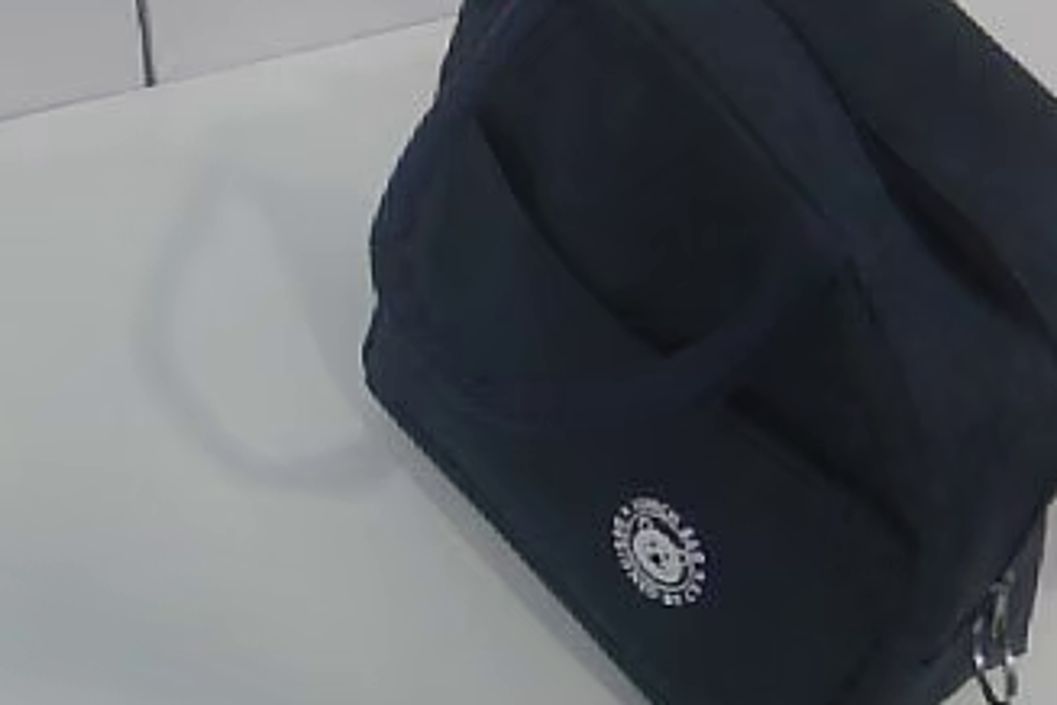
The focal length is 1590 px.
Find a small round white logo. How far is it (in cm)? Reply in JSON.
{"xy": [657, 544], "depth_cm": 42.9}
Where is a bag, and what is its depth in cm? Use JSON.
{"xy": [764, 282], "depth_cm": 36.6}
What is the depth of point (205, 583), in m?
0.489
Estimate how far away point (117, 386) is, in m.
0.534
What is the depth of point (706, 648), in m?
0.435
